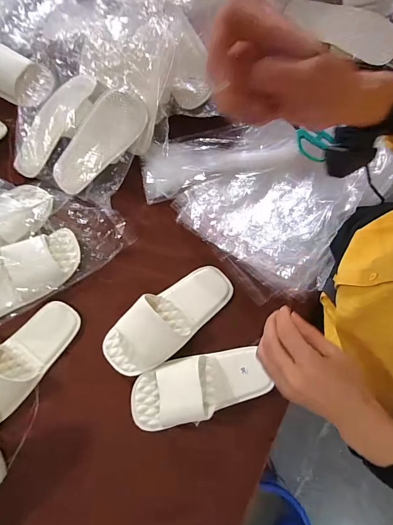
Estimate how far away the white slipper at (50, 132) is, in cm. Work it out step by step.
Edge pixels: (85, 75), (19, 174)
True span across the line of sight ~ 23.1 cm
Span in the image = sqrt((85 - 19)**2 + (174 - 75)**2) = 119 px
Focal length ~ 310 px
Distance = focal length * true span / span in the image = 310 * 23.1 / 119 = 60.2 cm
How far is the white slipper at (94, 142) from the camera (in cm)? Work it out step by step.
Edge pixels: (135, 94), (62, 191)
True span across the line of sight ~ 23.5 cm
Span in the image = sqrt((135 - 62)**2 + (191 - 94)**2) = 121 px
Distance = focal length * true span / span in the image = 310 * 23.5 / 121 = 60.2 cm
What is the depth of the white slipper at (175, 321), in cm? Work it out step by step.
Edge pixels: (113, 368), (216, 267)
True span across the line of sight ~ 24.2 cm
Span in the image = sqrt((216 - 113)**2 + (368 - 267)**2) = 144 px
Distance = focal length * true span / span in the image = 310 * 24.2 / 144 = 52.1 cm
